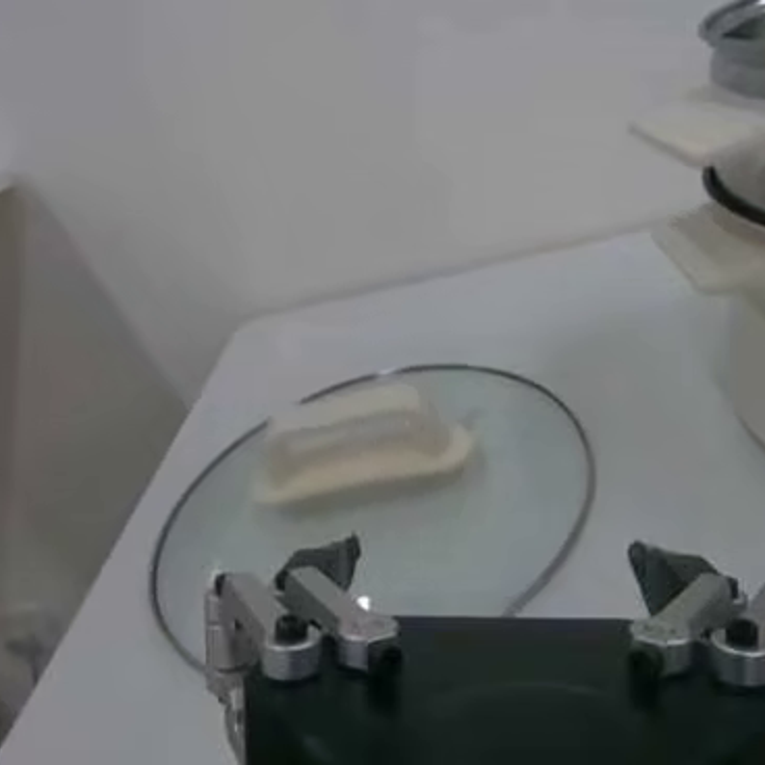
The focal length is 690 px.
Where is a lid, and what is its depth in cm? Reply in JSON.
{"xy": [464, 533], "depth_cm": 38.8}
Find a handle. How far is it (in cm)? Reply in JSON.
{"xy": [714, 127], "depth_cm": 27.9}
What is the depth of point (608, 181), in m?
0.662
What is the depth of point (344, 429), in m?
0.414
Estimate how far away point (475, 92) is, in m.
0.618
